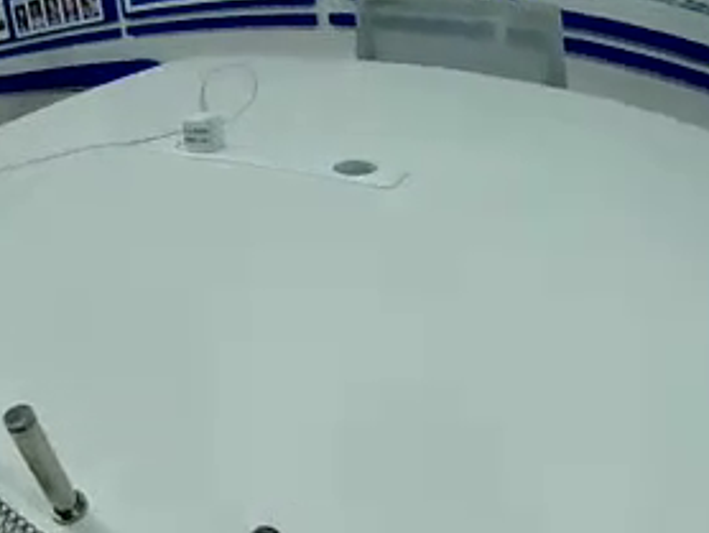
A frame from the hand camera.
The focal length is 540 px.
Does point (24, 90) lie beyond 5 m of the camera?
no
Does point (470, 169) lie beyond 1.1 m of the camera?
no
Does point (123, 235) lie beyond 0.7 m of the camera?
no
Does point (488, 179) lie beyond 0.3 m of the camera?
yes
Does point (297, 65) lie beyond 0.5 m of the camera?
yes
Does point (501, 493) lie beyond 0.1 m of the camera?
yes
